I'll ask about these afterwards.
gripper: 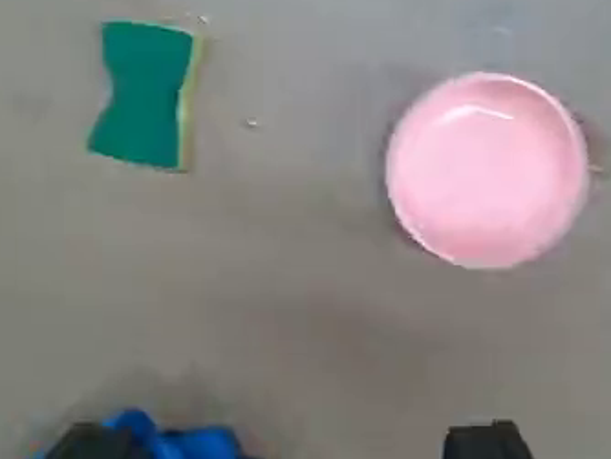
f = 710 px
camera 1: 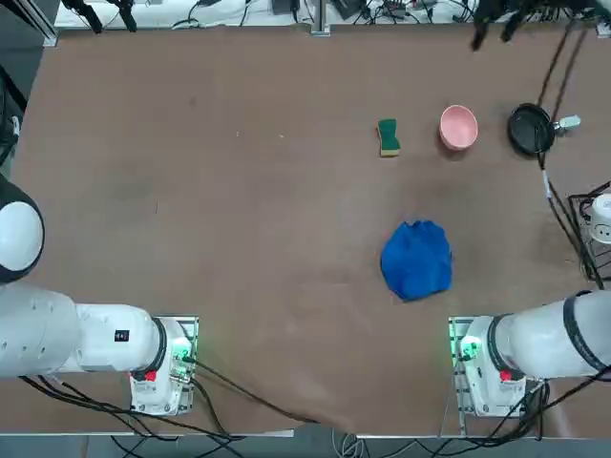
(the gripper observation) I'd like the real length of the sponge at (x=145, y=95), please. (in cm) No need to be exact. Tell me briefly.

About 11 centimeters, I think.

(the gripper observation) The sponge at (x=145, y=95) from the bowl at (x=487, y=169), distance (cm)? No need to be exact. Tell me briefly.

Roughly 26 centimeters in a straight line.

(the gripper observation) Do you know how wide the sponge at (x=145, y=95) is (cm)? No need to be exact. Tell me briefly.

6 centimeters wide.

